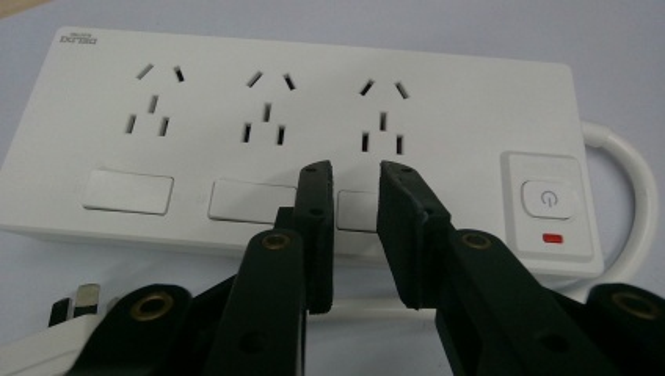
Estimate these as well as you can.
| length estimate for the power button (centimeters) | 1.8 |
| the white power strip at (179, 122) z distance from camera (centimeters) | 12.7 |
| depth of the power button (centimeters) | 11.7 |
